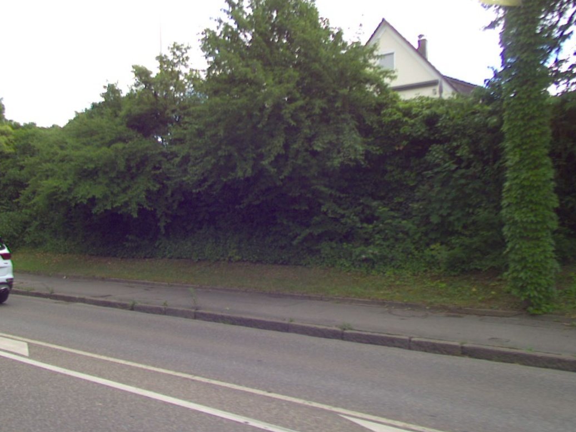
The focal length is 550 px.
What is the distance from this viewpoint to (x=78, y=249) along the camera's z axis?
61.9 ft

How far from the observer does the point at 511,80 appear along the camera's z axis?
1010 centimetres

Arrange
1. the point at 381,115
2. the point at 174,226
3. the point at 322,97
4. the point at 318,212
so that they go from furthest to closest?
the point at 174,226, the point at 318,212, the point at 381,115, the point at 322,97

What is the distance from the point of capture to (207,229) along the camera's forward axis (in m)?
17.0

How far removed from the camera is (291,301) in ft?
36.4

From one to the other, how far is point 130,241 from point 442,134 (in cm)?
1012

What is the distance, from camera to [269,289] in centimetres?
1234

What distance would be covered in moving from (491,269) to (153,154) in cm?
946

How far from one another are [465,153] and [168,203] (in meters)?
8.50

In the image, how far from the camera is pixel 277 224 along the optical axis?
17.3m

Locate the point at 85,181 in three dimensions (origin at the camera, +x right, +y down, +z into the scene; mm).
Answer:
(-5927, -981, 15637)

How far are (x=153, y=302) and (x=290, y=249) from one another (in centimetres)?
453

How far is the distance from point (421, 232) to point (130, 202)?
810 centimetres

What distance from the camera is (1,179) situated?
21986 millimetres

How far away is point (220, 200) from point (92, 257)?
4798 mm

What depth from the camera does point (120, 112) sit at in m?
18.0

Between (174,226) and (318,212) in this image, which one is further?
(174,226)

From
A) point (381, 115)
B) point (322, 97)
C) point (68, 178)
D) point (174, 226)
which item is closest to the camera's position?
point (322, 97)

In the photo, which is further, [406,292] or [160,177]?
[160,177]

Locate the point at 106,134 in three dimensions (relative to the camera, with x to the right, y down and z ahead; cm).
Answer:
(-547, -239, 1611)

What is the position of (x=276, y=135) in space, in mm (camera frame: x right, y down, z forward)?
(-279, -1665, 11981)

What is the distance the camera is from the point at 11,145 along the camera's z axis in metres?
22.5

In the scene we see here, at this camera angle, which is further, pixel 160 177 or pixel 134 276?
pixel 160 177
